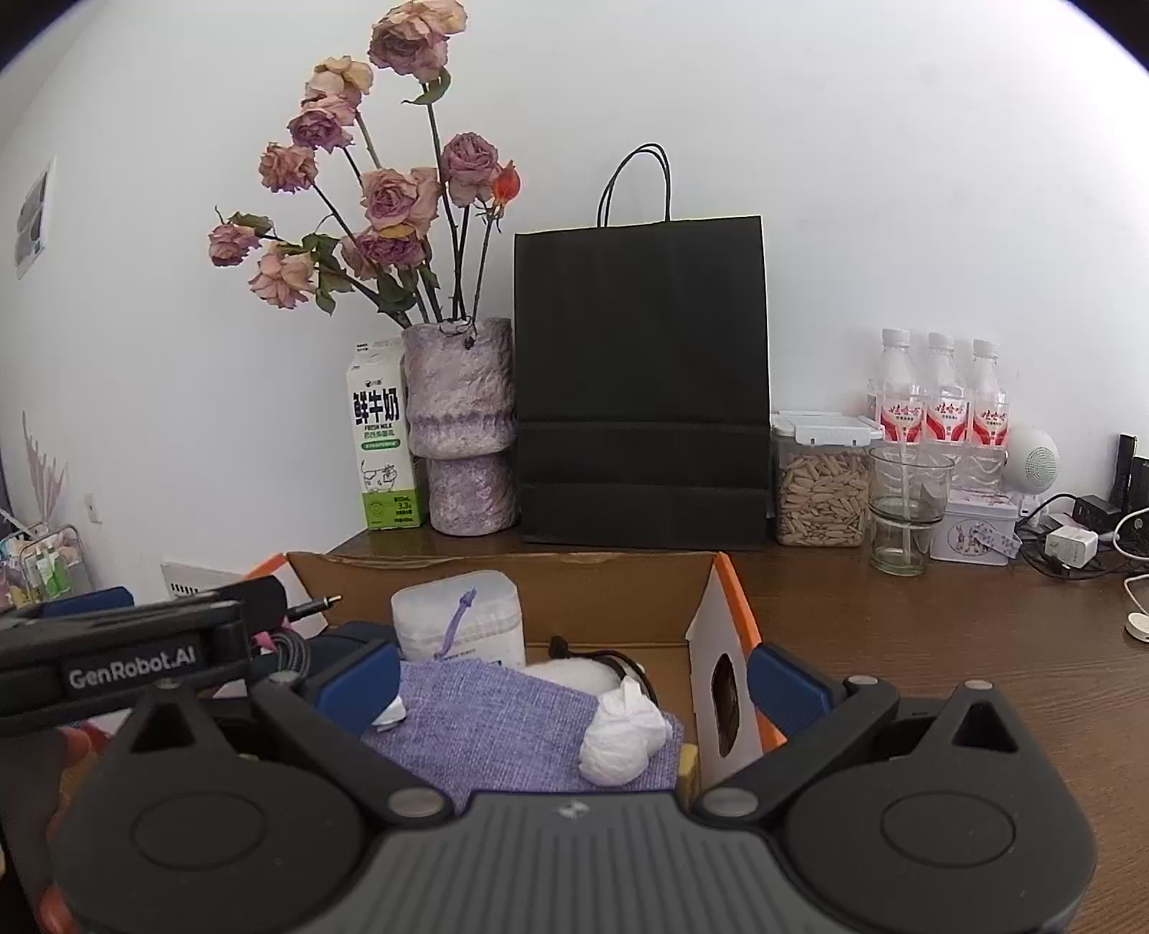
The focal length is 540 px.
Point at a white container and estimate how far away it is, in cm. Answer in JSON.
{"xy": [488, 634], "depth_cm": 26.8}
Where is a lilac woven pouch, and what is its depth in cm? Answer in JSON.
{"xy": [480, 728], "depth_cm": 20.2}
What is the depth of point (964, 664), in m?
0.296
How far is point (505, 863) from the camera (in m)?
0.045
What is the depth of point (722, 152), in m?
0.497
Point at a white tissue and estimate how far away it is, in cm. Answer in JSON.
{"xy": [628, 728], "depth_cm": 18.7}
